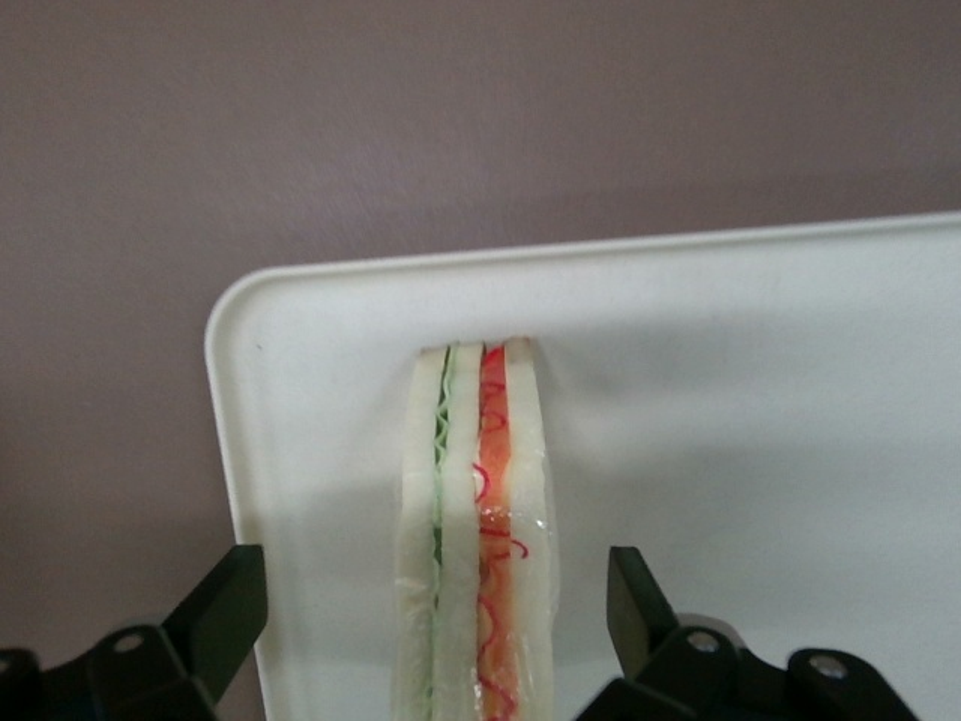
(1) Lateral shift needed to align the end effector with the sandwich at (476, 527)? Tell me briefly.
Solution: Something like 1.0 centimetres right.
(2) Approach-axis distance from fingertips to the sandwich at (476, 527), please. Tell me briefly.
Solution: The sandwich at (476, 527): 1.6 centimetres.
